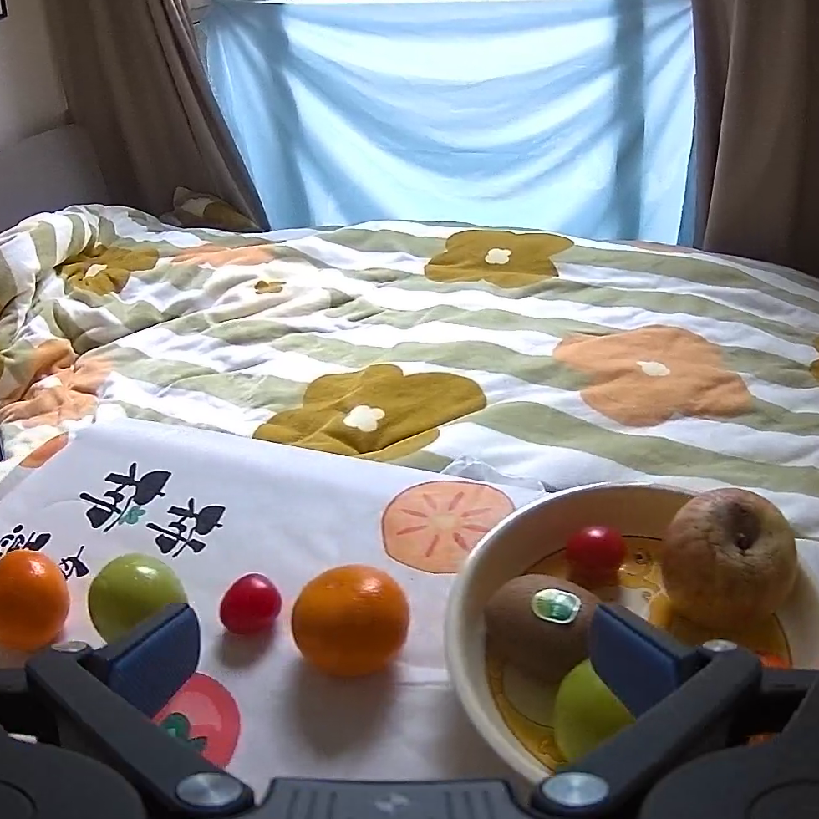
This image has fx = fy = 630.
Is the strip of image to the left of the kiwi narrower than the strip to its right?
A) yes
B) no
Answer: B)
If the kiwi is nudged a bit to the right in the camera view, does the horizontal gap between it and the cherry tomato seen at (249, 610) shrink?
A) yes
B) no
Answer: B)
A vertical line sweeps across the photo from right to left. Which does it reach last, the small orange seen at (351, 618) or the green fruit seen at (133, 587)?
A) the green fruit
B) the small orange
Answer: A)
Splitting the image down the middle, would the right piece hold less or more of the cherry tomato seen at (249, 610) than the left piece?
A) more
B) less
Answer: B)
